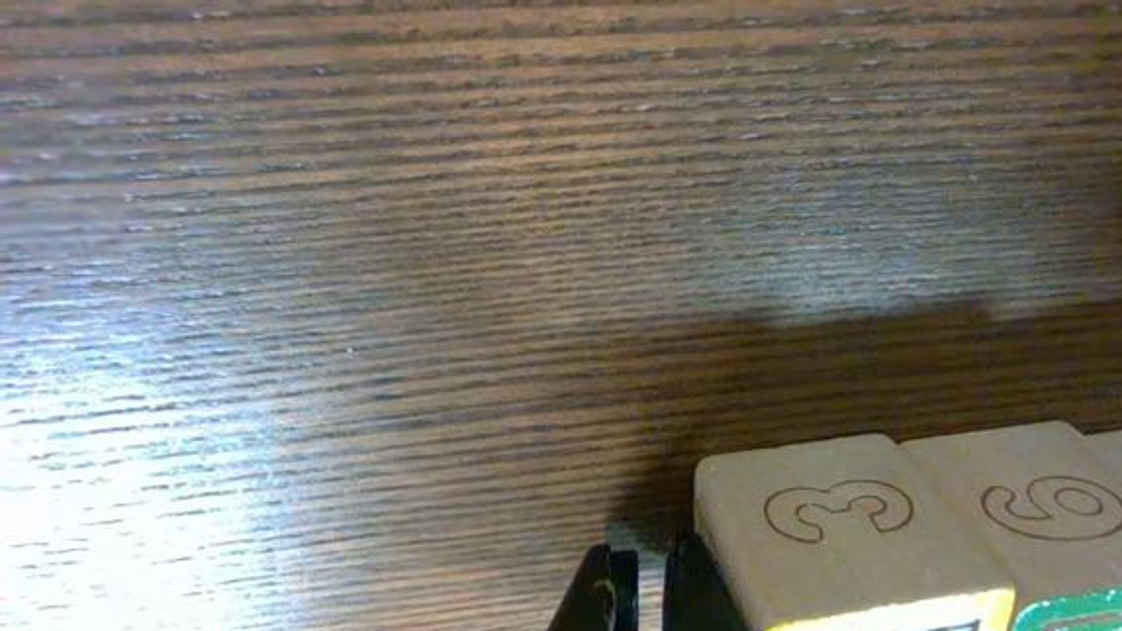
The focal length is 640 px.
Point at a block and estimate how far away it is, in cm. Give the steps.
Pixel: (872, 590)
Edge pixels: (719, 570), (1003, 570)
Size in the image = 1003 - 719 = 284 px
True size: about 3.2 cm
Depth = focal length * true size / size in the image = 640 * 3.2 / 284 = 7.2 cm
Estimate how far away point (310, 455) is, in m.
0.08
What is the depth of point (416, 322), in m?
0.08
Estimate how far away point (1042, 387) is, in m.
0.10
